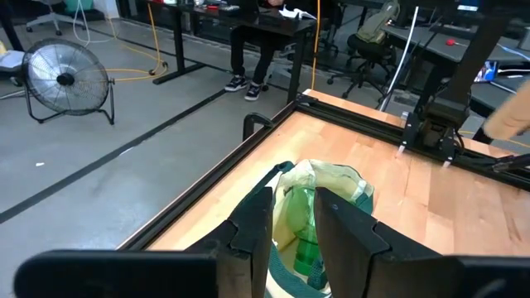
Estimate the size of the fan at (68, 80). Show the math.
True size ≈ 53.6 cm
Endpoints: (68, 41), (68, 114)
Apparent size = 114 − 41 = 73 px
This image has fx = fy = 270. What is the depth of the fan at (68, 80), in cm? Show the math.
Distance from the camera = focal length × true size / apparent size = 270 × 53.6 / 73 = 198.2 cm
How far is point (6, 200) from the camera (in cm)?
148.6
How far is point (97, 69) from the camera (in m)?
2.029
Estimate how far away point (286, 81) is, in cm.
319.9
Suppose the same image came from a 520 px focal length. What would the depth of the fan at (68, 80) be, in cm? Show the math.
Distance from the camera = focal length × true size / apparent size = 520 × 53.6 / 73 = 381.8 cm
